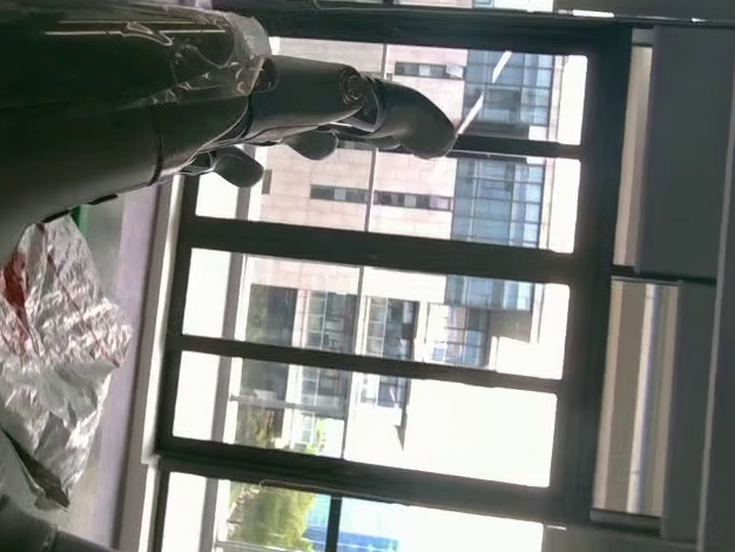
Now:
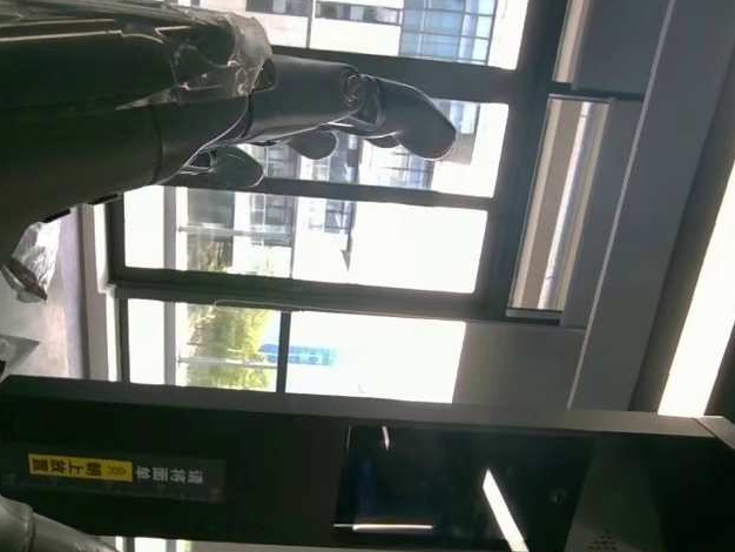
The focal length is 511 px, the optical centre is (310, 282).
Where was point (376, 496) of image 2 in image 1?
out of view
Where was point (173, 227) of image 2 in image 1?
[225, 395]
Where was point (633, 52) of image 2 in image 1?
[694, 237]
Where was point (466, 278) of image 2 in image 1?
[539, 470]
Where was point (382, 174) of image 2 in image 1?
[437, 349]
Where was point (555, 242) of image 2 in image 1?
[639, 432]
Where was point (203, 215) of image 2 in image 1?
[256, 383]
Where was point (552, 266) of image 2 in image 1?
[638, 459]
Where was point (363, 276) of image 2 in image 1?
[419, 458]
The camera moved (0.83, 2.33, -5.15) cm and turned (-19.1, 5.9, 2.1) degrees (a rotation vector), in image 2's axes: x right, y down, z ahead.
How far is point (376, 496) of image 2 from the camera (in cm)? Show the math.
Match in image 1: out of view, so can't triangulate
Estimated depth ≈ 43.7 cm
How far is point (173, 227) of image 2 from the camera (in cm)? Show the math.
Match in image 1: (225, 395)
Lens distortion: small
Without the rotation = (225, 395) rotated by (19.1, -5.9, -2.1) degrees = (173, 227)
Parallax in x = 173 - 173 = 0 px, too small to triangulate
Estimated depth ≈ 266.6 cm
